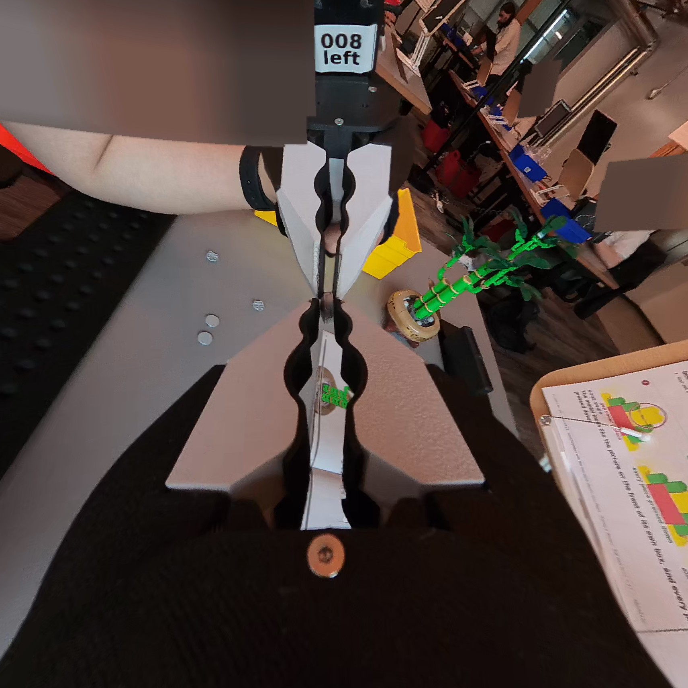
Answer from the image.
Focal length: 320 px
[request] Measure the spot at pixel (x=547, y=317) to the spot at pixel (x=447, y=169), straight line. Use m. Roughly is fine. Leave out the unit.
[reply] 1.92
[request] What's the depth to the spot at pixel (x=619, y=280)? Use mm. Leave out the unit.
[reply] 2468
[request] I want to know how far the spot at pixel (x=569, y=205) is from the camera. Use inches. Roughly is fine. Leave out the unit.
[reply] 87
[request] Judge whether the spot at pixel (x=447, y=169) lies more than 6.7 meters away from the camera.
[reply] No.
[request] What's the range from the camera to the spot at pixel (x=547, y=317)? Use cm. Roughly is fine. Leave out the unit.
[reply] 339
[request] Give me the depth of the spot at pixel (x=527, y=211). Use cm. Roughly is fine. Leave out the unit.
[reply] 236
